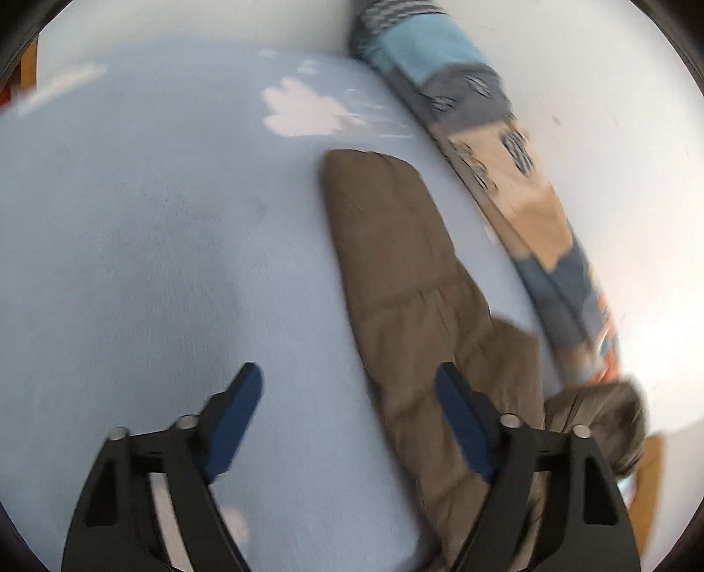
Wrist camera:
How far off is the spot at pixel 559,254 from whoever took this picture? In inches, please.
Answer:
Depth: 15.4 in.
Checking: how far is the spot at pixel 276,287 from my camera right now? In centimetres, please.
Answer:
Its depth is about 18.4 cm.
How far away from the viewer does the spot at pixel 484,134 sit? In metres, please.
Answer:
Approximately 0.343 m.
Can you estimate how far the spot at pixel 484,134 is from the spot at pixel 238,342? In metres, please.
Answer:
Roughly 0.447 m in a straight line.
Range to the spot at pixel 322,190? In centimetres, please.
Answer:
About 23.9 cm.
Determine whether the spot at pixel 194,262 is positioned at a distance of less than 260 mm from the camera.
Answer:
Yep.
